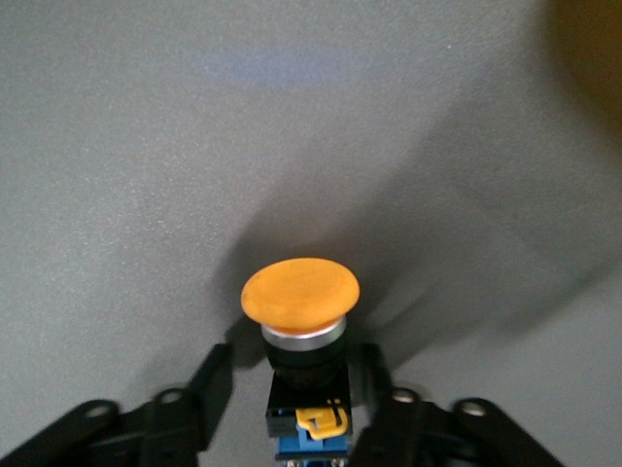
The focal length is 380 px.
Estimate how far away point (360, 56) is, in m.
0.117
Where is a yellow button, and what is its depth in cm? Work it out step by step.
Pixel: (296, 296)
Edge pixels: (241, 295), (359, 295)
Size in pixels = 359 − 241 = 118 px
Actual size ≈ 3.9 cm
Depth = focal length × actual size ÷ size in pixels = 380 × 3.9 ÷ 118 = 12.6 cm
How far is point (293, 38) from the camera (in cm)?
11.6
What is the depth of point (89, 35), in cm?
11.6
